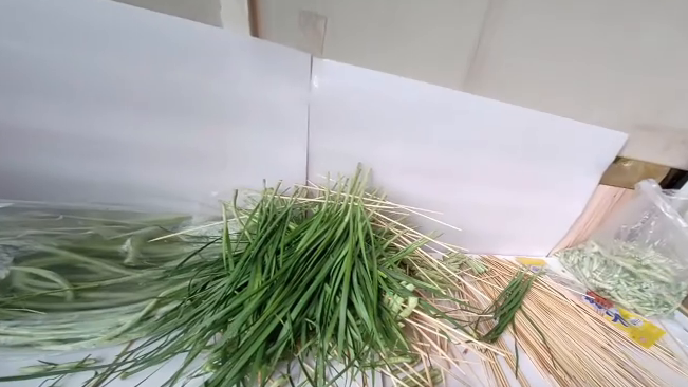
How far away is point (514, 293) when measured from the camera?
492 millimetres

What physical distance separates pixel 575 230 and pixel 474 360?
48.1 centimetres

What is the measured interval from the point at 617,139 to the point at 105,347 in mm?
797

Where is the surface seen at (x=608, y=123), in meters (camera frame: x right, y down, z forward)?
(0.437, -0.168, 0.521)

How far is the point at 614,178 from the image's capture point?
0.632 metres

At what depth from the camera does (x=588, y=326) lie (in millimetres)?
407

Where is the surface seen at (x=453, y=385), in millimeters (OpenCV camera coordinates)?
(113, 287, 316)

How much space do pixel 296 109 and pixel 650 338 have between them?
71.6cm

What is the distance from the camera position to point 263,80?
0.531 metres

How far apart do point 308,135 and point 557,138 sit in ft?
1.279

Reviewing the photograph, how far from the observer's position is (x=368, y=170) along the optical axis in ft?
1.883

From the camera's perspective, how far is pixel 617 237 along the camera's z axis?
0.498 meters

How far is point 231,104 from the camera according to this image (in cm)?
53.6

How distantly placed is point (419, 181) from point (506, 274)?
10.89 inches

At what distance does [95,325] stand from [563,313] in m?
0.596

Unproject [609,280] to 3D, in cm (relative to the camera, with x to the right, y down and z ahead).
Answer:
(48.4, 19.6, 49.3)

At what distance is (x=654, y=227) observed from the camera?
17.72 inches

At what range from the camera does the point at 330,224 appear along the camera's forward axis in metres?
0.466
